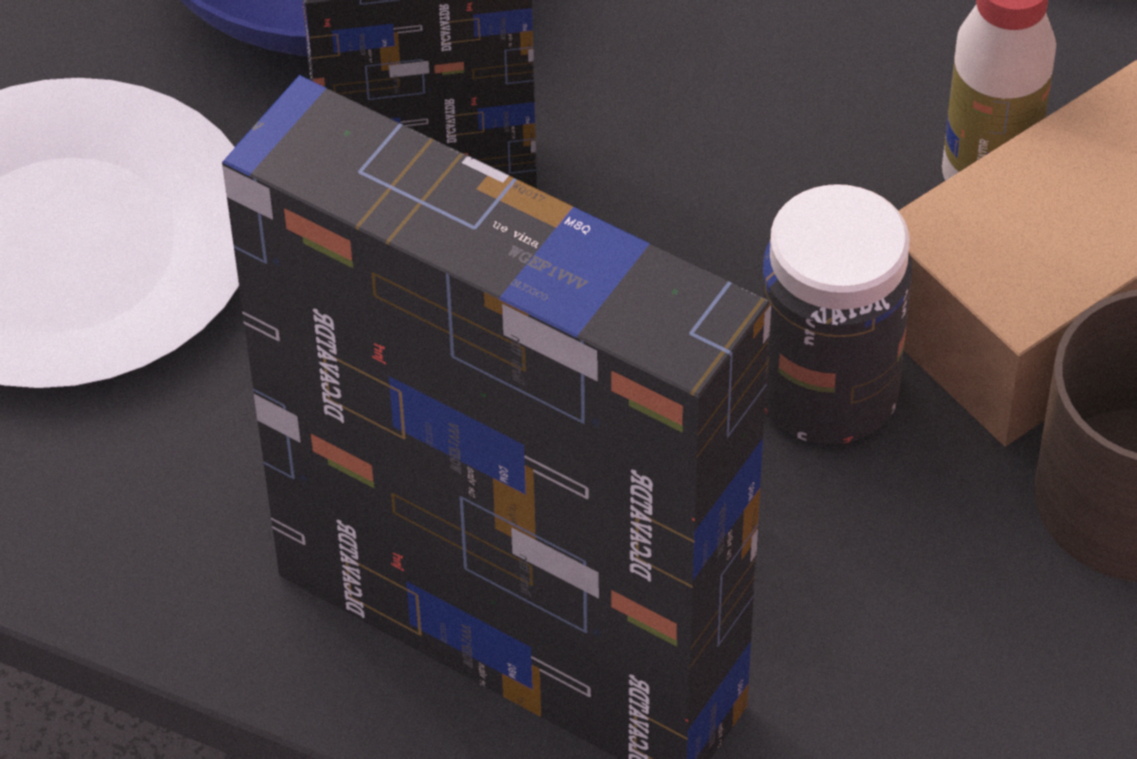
Comparing the box near x=502, y=425 and the bottle near x=997, y=78, the more distant object is the bottle.
The jar near x=836, y=313 has a depth from the camera of 1.40 m.
Out of the surface at x=151, y=138 and the surface at x=690, y=559, the one further from the camera is the surface at x=151, y=138.
Looking through the camera, the surface at x=343, y=539 is about 1.38 m away.
distance from the surface at x=186, y=136 to the box near x=502, y=425 is roughly 0.37 m
A straight line from the bottle near x=997, y=78 to the jar near x=836, y=313 would be 0.15 m long.
Comparing how far the surface at x=186, y=136 and the surface at x=448, y=556 are from the camera, the nearer is the surface at x=448, y=556.
